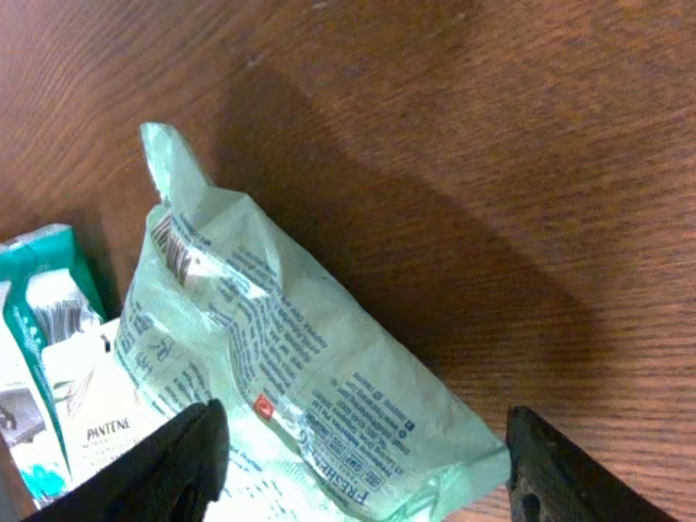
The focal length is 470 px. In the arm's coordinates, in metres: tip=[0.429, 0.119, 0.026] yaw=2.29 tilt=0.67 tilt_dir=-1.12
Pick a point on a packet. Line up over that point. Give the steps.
Packet: pixel (363, 447)
Spot straight below the gripper: (371, 417)
Error right in the picture ≈ 0.000 m
Error up in the picture ≈ -0.006 m
Picture right, in the arm's axes = (cos(yaw), sin(yaw)) = (cos(2.29), sin(2.29)) = (-0.659, 0.752)
Picture up, in the arm's axes = (-sin(yaw), cos(yaw)) = (-0.752, -0.659)
Move = error right × picture right + error up × picture up = 0.000 × (-0.659, 0.752) + (-0.006) × (-0.752, -0.659) = (0.005, 0.004) m
New position = tip + move = (0.429, 0.119) + (0.005, 0.004) = (0.434, 0.123) m
Length of the move = √(0.005² + 0.004²) = 0.006 m
Lined up before the move (within 0.02 m)? 0.006 < 0.02, so yes
